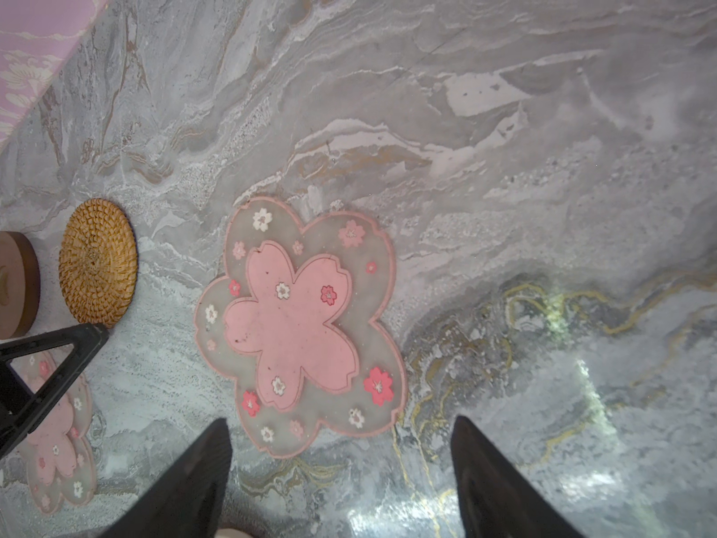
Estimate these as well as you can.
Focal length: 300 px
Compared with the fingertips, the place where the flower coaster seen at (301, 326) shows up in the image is higher.
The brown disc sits 42.3 cm from the gripper's fingertips.
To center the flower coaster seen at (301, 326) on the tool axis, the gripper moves 2.0 cm left and 3.0 cm down.
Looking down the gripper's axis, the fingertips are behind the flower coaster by 8.9 cm.
